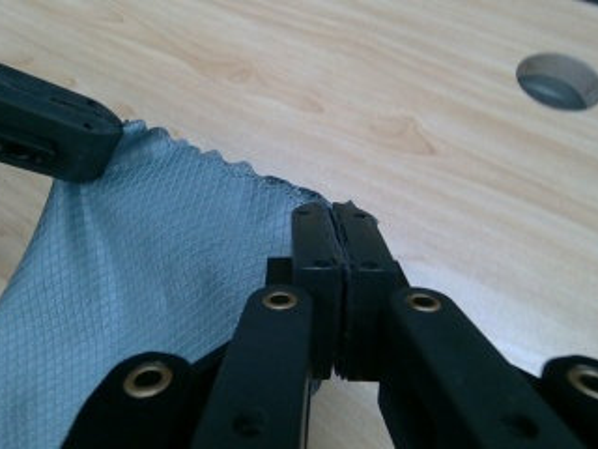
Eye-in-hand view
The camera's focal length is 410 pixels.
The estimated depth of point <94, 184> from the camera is 13.3 cm.
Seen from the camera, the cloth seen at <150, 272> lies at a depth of 12.4 cm.
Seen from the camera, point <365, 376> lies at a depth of 8.1 cm.
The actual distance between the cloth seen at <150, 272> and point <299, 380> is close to 8.4 cm.
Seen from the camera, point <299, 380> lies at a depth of 5.4 cm.
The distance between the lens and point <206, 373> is 6.3 cm.
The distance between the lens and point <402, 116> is 23.4 cm.
